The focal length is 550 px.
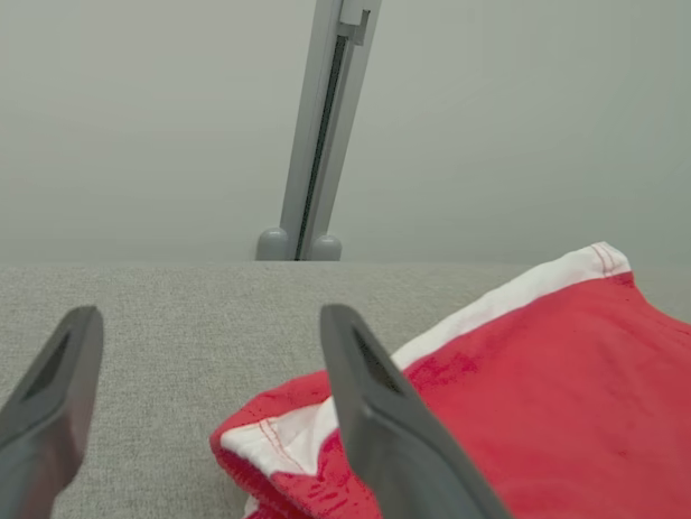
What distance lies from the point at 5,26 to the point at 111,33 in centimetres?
10.7

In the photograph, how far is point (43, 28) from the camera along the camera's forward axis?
0.52 m

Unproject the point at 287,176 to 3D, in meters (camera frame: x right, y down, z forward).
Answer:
(-0.073, -0.103, 0.691)

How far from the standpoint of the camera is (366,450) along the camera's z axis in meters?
0.08

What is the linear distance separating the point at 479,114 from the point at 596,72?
0.14 meters

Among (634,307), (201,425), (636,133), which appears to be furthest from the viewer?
(636,133)

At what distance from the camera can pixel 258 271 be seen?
0.38 m

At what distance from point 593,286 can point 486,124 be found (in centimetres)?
39.9

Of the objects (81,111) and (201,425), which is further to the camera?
(81,111)

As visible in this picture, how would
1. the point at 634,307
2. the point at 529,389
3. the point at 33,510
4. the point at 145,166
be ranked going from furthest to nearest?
the point at 145,166 > the point at 634,307 > the point at 529,389 > the point at 33,510

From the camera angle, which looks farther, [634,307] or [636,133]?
[636,133]

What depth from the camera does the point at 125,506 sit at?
0.603 ft

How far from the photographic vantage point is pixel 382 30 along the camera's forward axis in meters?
0.62

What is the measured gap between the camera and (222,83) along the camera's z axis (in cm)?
60.8

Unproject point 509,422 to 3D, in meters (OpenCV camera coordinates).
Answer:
(0.064, 0.066, 0.238)

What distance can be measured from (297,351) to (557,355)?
12.4 cm

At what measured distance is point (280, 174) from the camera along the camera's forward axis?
0.69 metres

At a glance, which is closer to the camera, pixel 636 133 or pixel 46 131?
pixel 46 131

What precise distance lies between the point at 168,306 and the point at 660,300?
1.139 feet

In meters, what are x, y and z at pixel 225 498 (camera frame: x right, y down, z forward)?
(-0.044, 0.089, 0.197)

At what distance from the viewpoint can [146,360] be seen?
10.09 inches

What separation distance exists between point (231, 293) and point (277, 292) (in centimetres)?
2.9

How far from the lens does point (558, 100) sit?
2.413ft
